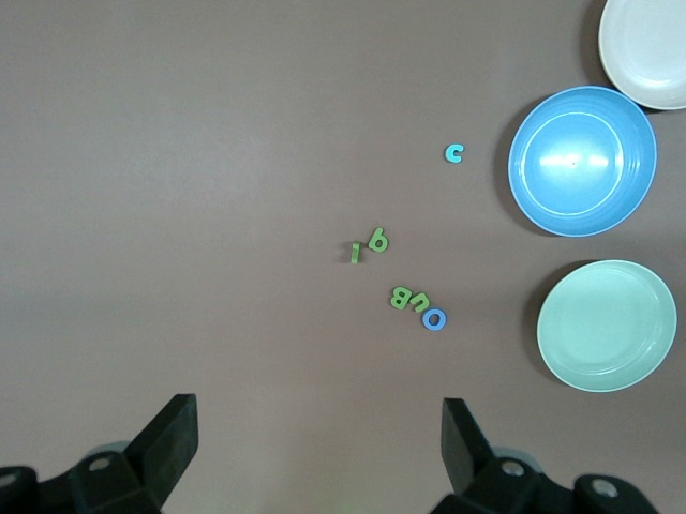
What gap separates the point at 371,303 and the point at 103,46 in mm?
516

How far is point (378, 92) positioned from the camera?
56.8cm

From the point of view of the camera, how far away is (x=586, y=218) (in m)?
0.582

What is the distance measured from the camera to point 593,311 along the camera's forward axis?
1.999 feet

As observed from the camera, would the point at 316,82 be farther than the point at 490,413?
No

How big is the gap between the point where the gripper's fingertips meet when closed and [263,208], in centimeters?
46.6

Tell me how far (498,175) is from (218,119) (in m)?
0.401

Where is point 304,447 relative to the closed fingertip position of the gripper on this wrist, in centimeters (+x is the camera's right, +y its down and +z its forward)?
(-5.5, 23.2, 49.1)

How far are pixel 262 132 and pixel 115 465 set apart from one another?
0.529 m

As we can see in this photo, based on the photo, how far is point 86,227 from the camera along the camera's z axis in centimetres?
60.3

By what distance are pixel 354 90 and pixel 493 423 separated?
1.771 ft

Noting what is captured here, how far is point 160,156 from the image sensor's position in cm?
58.5

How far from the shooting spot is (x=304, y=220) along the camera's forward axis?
1.960 ft

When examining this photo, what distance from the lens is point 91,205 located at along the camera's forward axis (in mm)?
598

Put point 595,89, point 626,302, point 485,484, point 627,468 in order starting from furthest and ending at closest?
point 627,468
point 626,302
point 595,89
point 485,484

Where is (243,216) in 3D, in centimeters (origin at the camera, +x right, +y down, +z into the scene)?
(-14.8, -6.4, 59.8)

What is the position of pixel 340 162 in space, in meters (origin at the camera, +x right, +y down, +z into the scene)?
(-0.009, -0.140, 0.584)

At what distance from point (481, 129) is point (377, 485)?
569 millimetres

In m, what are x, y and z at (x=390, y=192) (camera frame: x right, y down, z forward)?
(0.063, -0.098, 0.590)

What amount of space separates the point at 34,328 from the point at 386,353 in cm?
53.8

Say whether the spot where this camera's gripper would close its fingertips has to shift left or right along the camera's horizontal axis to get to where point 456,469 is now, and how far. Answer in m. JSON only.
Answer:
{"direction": "right", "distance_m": 0.045}

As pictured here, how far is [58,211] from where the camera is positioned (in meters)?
0.600

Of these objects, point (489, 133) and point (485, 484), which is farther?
point (489, 133)

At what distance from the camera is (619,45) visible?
21.51 inches

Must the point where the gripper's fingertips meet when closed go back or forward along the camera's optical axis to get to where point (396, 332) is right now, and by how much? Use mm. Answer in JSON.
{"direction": "forward", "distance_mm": 458}

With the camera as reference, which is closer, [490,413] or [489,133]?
[489,133]

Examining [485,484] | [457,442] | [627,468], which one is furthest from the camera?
[627,468]
